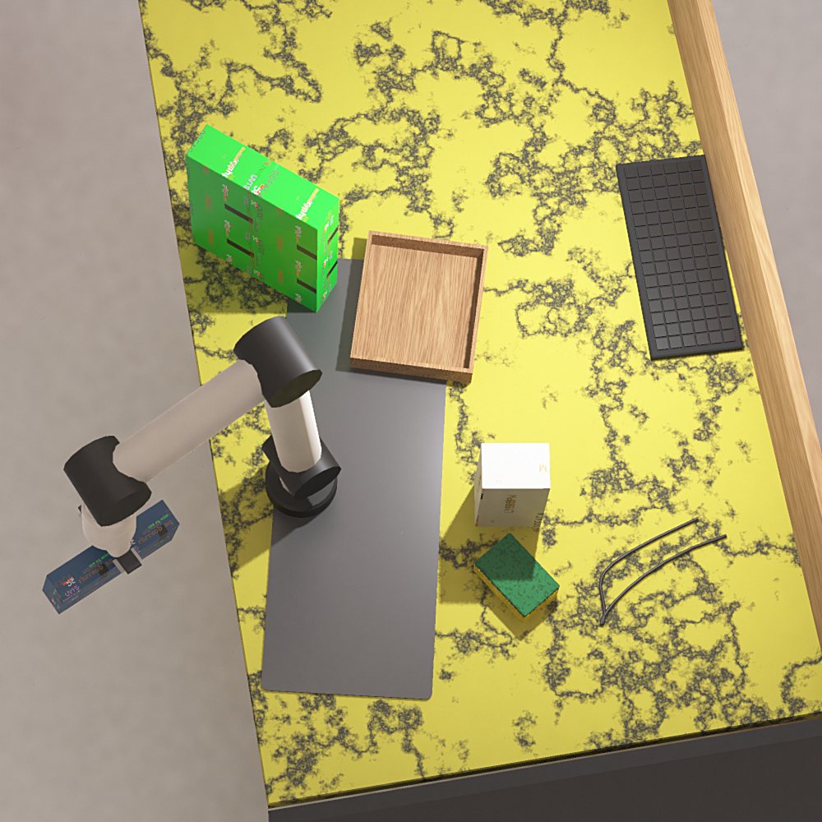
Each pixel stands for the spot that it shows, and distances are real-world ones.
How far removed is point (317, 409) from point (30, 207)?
1.189 metres

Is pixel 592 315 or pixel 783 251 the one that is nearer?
pixel 592 315

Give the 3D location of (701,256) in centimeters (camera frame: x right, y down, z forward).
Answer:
(41.0, -21.9, 382.8)

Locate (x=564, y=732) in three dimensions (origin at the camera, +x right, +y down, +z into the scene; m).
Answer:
(0.203, 0.427, 3.594)

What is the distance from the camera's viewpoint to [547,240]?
384.6cm

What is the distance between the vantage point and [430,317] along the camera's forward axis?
3790mm

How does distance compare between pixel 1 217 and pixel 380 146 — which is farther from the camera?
pixel 1 217

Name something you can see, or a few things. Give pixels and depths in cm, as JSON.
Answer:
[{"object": "box", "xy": [262, 218], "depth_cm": 359.9}, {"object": "sponge", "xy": [516, 577], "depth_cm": 363.3}]

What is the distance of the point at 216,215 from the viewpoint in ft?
12.083

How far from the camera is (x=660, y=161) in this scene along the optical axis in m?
3.881

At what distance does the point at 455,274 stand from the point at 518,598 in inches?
19.21

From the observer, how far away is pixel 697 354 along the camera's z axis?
12.427 feet

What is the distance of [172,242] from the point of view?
4.726m

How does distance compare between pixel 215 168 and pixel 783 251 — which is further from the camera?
pixel 783 251

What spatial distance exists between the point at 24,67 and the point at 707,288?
5.154 ft

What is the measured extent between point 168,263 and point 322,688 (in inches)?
51.62

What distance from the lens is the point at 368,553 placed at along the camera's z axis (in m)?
3.668

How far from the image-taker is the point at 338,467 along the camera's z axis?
11.758 ft
